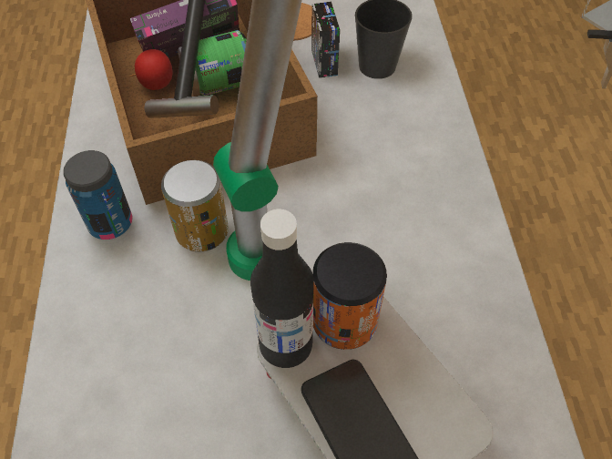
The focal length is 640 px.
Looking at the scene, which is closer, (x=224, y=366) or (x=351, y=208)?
(x=224, y=366)

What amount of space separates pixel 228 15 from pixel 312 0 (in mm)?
221

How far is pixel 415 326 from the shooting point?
2.622 ft

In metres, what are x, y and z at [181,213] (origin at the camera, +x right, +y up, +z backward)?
(-0.154, 0.020, -0.787)

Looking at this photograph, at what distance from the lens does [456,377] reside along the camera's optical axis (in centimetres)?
76.2

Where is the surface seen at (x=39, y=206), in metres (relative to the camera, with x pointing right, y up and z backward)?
(-0.870, 0.076, -2.053)

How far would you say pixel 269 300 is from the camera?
23.08 inches

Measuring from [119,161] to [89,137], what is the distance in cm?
7.4

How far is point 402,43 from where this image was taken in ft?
3.282

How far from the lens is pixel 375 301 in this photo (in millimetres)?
641

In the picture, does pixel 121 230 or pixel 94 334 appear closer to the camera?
pixel 94 334

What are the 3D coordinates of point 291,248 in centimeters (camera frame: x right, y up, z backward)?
(-1.2, -1.6, -54.3)

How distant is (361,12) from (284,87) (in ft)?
0.568

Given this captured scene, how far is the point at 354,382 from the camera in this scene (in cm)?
68.5

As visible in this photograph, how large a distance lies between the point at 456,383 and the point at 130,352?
15.11 inches

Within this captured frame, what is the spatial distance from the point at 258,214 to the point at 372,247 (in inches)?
7.64

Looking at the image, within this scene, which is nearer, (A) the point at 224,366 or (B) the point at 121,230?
(A) the point at 224,366

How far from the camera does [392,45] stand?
0.986m

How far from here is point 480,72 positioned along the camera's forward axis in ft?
7.876

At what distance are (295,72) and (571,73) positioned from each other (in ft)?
5.996

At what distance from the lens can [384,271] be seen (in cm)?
64.7
